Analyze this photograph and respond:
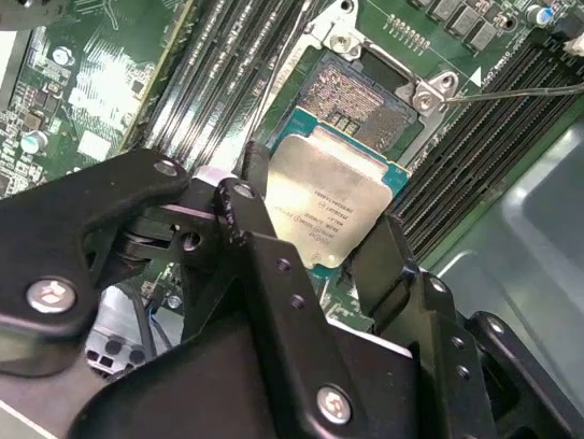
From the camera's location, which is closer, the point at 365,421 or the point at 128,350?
the point at 365,421

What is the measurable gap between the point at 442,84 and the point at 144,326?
192 mm

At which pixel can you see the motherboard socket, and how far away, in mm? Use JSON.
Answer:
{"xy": [370, 97], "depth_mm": 193}

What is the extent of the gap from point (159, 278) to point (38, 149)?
9.3 centimetres

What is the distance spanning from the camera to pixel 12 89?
0.19 meters

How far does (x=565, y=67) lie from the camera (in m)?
0.18

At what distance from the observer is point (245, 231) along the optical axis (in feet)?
0.30

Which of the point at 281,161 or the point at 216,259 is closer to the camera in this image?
the point at 216,259

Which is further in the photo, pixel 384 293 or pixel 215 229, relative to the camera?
pixel 384 293

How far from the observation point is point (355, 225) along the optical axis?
0.15m

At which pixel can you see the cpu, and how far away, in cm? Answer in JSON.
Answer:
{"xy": [325, 206], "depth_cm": 14.5}

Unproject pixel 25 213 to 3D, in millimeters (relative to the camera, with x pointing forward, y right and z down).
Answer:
(70, -44, -1)

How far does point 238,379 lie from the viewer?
66 mm

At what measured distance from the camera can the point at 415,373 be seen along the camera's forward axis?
3.43 inches

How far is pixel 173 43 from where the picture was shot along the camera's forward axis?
15.8 cm

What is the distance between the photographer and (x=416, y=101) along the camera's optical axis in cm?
19.1

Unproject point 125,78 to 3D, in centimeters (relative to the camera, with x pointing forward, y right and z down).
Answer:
(19.3, -7.6, -6.4)

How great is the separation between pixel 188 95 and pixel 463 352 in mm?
157

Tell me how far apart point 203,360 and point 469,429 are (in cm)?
4.6
